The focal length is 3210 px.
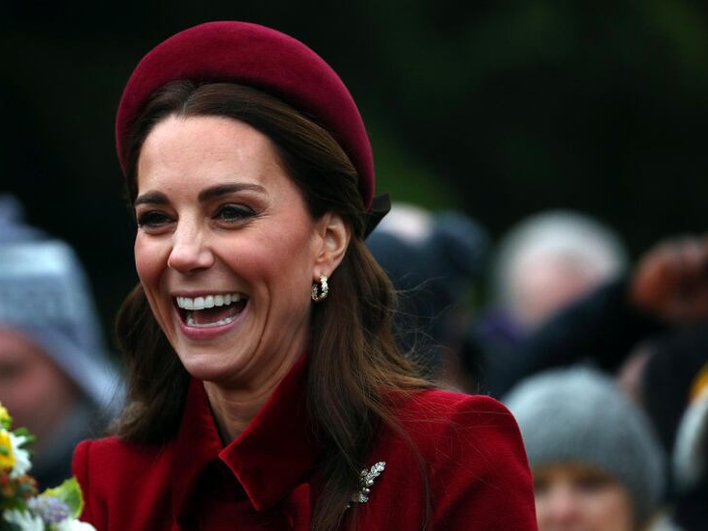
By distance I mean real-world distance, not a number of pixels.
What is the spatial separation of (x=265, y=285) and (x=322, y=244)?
28 centimetres

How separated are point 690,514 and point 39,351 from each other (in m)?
3.01

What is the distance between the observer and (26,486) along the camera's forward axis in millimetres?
5412

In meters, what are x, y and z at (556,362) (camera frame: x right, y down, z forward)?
(0.76, 0.37, 12.14)

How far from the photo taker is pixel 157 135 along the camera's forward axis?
657cm

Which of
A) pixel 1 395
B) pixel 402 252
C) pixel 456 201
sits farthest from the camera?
pixel 456 201

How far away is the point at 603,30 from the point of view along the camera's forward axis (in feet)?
74.8

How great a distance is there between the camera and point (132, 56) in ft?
68.5

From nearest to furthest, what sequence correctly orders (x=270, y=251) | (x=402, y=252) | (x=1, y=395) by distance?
(x=270, y=251)
(x=402, y=252)
(x=1, y=395)

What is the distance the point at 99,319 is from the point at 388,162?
7.16 ft

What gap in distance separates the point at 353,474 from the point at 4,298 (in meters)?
5.86

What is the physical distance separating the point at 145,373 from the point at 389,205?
672 mm

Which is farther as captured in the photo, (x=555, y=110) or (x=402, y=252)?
(x=555, y=110)

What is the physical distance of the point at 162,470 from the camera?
694 cm

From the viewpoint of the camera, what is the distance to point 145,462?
23.2 ft

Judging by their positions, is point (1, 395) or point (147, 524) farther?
point (1, 395)

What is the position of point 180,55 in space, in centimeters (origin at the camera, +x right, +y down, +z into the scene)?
(-36, -44, 667)

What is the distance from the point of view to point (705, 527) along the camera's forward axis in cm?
990

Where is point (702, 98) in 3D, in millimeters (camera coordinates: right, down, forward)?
(2487, -1189, 22916)

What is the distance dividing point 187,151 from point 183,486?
74 cm

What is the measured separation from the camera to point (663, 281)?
11.7 metres

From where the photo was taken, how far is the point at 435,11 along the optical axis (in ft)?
76.0

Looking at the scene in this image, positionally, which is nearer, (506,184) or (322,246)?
(322,246)
